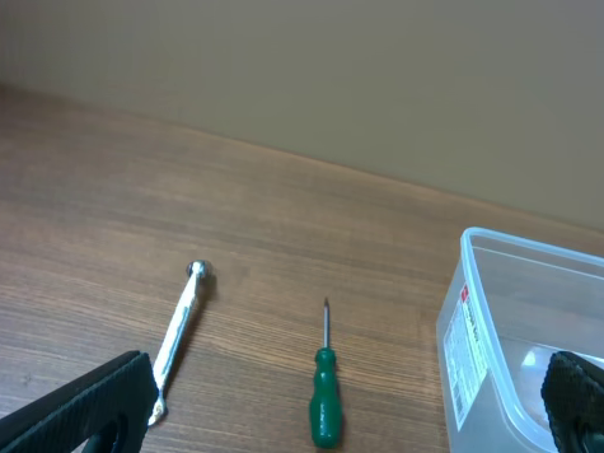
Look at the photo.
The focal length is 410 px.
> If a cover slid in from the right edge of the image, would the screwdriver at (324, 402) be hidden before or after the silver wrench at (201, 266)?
Before
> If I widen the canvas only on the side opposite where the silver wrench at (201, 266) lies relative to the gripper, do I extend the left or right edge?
Right
